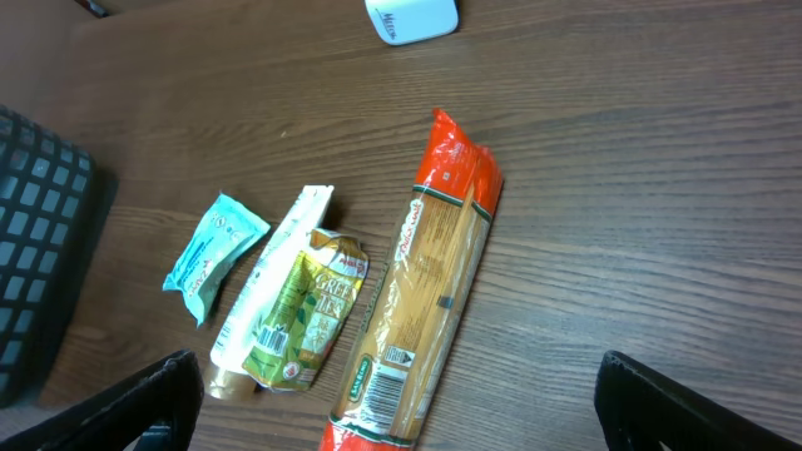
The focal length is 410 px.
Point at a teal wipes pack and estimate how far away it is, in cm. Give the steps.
Position in the image: (229, 231)
Endpoints: (183, 297), (246, 208)
Span in the image = sqrt((246 - 183)**2 + (297 - 208)**2) = 109 px
Real span ~ 11.3 cm
Depth = focal length * real span / span in the image = 410 * 11.3 / 109 = 42.5 cm
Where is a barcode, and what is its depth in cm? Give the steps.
Position in the image: (385, 387)
Endpoints: (366, 394), (397, 405)
Span in the image = sqrt((397 - 366)**2 + (405 - 394)**2) = 33 px
Real span ~ 2.4 cm
Depth = focal length * real span / span in the image = 410 * 2.4 / 33 = 29.8 cm
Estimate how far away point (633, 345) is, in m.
0.28
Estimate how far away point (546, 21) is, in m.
0.39
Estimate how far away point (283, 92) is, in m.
0.51
